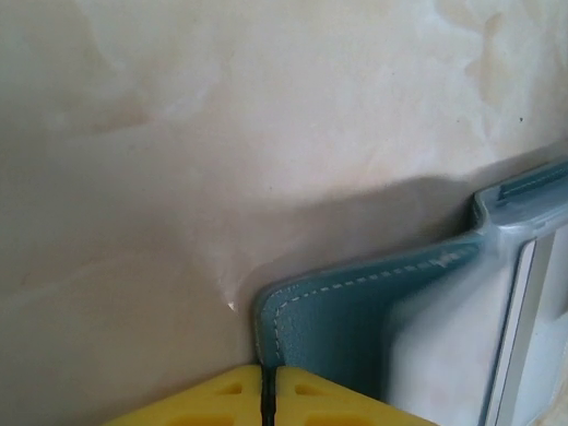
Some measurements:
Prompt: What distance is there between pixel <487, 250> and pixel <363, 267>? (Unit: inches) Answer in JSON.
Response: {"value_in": 1.6}

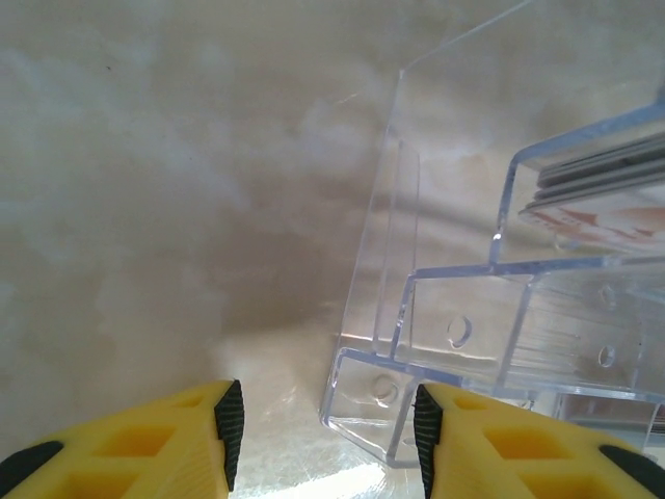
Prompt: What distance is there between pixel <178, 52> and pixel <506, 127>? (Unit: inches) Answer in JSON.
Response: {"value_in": 4.0}

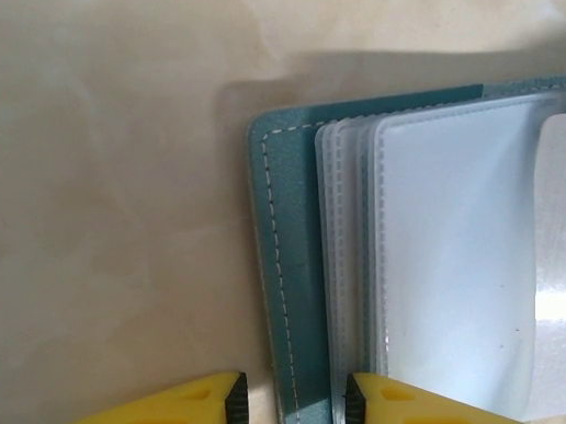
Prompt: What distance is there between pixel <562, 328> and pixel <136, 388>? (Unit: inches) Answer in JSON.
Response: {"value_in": 4.3}

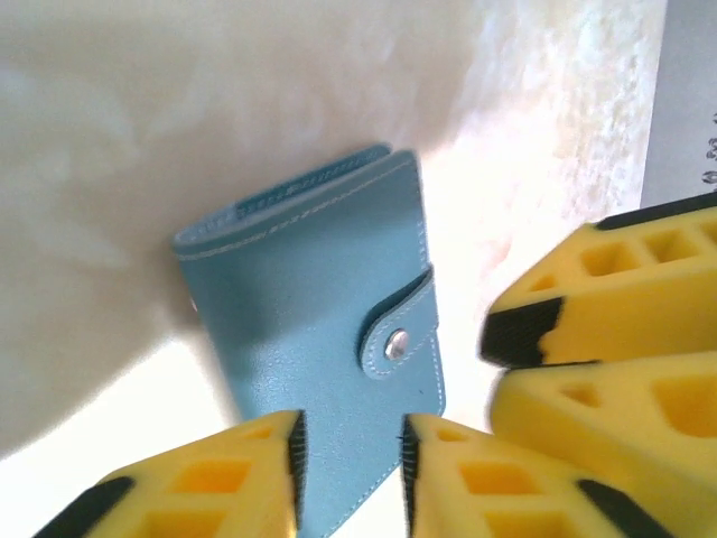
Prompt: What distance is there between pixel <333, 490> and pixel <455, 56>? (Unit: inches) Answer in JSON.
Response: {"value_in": 6.2}

